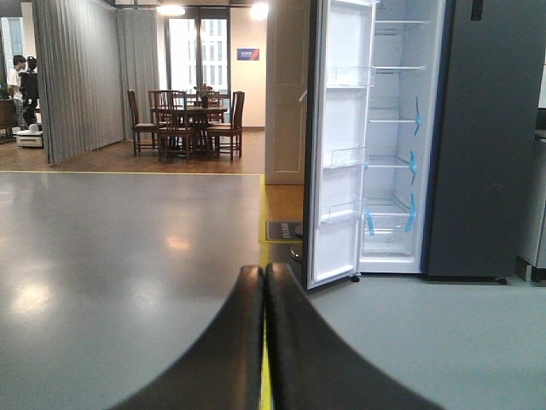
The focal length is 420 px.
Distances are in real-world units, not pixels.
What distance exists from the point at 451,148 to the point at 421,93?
1.122ft

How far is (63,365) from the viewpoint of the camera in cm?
154.6

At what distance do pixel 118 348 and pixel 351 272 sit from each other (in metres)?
1.175

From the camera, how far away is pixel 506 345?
65.77 inches

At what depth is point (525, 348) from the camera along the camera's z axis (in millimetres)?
1644

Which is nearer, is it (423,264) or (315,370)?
(315,370)

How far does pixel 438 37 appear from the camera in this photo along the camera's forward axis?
2.046m

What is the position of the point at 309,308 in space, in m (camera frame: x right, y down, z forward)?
(0.010, 0.026, 0.091)

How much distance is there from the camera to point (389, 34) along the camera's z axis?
251.1 cm

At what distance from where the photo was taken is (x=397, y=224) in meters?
2.302

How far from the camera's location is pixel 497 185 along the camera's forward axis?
83.82 inches

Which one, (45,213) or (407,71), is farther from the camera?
(45,213)

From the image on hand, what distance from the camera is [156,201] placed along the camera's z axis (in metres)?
3.902

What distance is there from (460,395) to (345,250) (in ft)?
2.854

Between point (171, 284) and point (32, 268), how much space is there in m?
0.852

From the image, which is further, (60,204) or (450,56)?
(60,204)

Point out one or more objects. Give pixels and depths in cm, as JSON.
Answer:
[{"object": "dark grey fridge", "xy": [478, 145], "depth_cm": 208.6}]

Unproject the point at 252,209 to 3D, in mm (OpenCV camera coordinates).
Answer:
(-78, 201, 3608)
